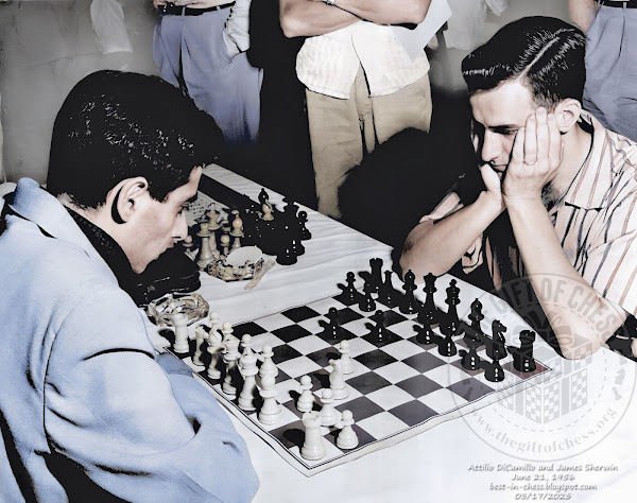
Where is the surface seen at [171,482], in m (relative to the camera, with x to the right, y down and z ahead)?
(-0.25, 0.40, 1.38)

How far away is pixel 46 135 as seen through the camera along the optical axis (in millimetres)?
3717

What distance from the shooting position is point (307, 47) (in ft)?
9.85

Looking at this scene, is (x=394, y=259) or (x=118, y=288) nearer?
(x=118, y=288)

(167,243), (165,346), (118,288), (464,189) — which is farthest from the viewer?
(464,189)

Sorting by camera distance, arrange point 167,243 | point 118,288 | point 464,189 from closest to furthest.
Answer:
point 118,288 → point 167,243 → point 464,189

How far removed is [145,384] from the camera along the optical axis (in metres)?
1.31

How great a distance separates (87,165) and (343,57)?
1554mm

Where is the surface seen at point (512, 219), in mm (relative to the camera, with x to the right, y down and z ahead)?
(546, -91, 2244)

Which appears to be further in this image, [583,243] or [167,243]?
[583,243]

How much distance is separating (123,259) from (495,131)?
117cm

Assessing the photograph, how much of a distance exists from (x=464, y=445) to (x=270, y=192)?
186cm

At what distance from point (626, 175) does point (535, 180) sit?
24 centimetres

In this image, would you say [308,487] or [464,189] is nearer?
[308,487]

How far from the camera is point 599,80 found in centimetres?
211

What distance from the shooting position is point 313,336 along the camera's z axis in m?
2.14

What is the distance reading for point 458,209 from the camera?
2.51m

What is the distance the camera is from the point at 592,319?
2.03m

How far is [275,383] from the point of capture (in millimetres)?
1912

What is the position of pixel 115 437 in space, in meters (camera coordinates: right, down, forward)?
(-0.33, 0.31, 1.31)

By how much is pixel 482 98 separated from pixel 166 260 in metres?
1.07

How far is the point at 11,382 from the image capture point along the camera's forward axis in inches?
54.6

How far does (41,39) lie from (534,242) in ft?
8.18
